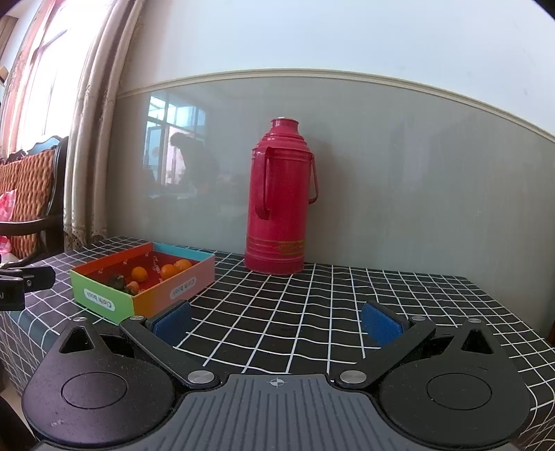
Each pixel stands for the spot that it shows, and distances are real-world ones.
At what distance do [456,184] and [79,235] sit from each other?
1.207 m

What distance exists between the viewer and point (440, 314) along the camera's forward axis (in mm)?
409

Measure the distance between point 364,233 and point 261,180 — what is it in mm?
328

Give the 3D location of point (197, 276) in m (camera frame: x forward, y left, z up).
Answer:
(0.443, 0.139, -0.066)

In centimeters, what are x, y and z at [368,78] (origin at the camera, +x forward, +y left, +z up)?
(60.8, -26.8, 46.2)

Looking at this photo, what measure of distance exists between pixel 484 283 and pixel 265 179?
0.739 metres

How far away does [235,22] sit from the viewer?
26.04 inches

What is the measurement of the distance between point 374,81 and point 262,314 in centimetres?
68.0

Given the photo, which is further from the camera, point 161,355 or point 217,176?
point 217,176

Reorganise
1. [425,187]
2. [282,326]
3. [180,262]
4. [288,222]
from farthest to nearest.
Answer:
[425,187], [288,222], [180,262], [282,326]

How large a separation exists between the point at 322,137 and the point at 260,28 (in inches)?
18.11

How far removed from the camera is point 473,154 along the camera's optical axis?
57.5 cm

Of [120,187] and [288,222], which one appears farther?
[120,187]

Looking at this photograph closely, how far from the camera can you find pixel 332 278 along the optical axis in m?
0.594

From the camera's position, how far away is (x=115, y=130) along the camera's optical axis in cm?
79.6

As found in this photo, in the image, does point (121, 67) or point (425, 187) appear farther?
point (121, 67)

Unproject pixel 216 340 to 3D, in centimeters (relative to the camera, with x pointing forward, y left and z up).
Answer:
(31.9, 7.8, -13.4)

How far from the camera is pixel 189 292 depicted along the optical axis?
0.422 metres

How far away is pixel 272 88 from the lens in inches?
26.31

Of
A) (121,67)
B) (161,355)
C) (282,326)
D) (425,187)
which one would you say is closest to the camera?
(161,355)

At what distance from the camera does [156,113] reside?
0.754m

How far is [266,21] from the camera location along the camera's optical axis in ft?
2.106

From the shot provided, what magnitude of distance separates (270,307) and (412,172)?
1.725 ft
